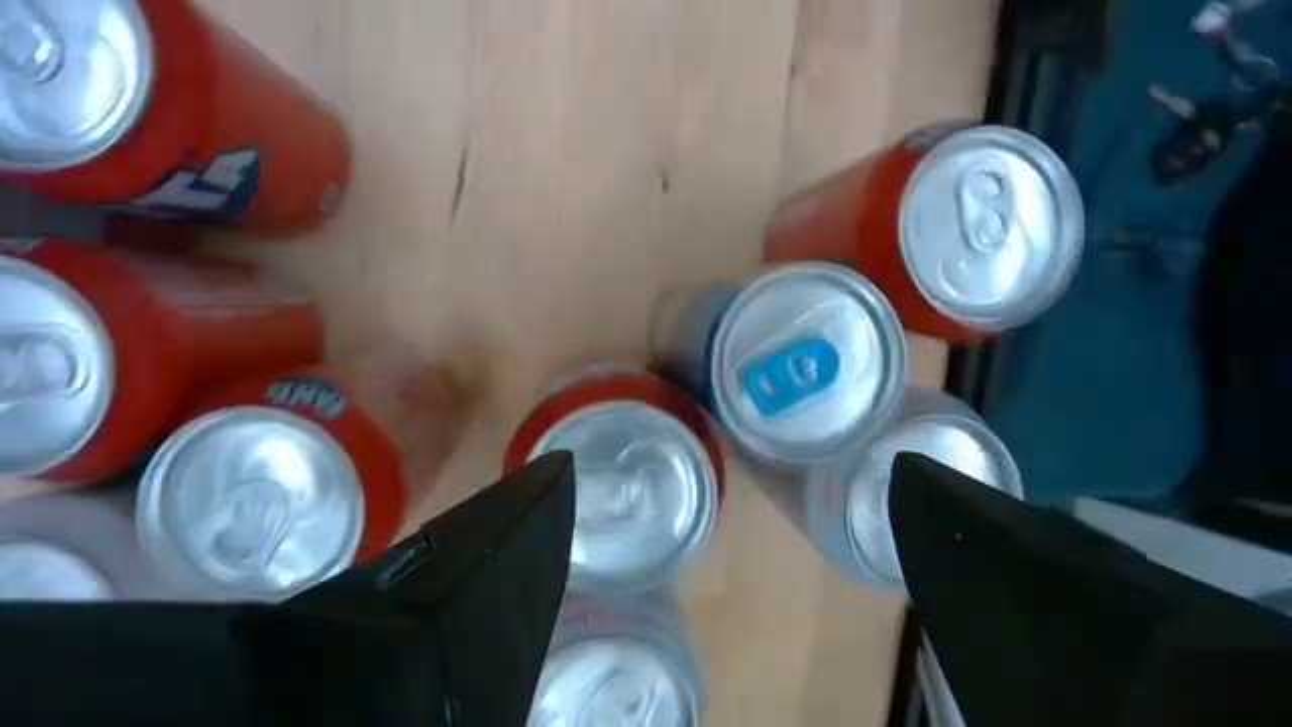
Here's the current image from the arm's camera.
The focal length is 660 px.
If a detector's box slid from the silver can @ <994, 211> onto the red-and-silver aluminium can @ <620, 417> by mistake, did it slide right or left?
left
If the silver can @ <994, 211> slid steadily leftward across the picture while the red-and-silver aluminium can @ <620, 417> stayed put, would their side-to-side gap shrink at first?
yes
